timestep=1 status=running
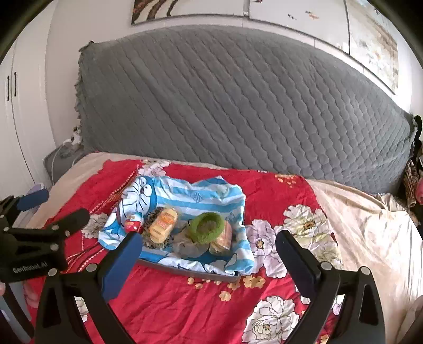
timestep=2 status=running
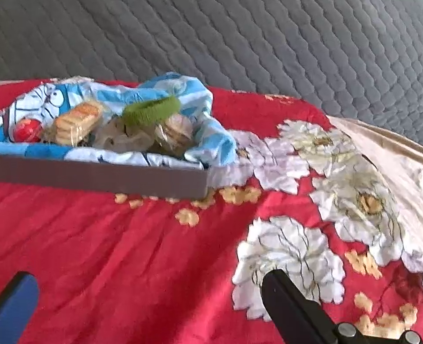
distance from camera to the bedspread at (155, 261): 20.3 centimeters
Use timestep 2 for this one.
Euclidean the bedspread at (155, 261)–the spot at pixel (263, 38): 62.4 centimeters
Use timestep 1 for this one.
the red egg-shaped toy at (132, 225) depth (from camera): 32.3 centimeters
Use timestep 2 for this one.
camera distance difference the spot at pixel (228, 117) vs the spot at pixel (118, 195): 18.8 centimeters
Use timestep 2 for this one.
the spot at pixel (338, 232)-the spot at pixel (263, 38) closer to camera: The spot at pixel (338, 232)
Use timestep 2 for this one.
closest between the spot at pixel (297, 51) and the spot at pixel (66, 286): The spot at pixel (66, 286)
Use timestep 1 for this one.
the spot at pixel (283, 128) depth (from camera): 55.0 centimeters
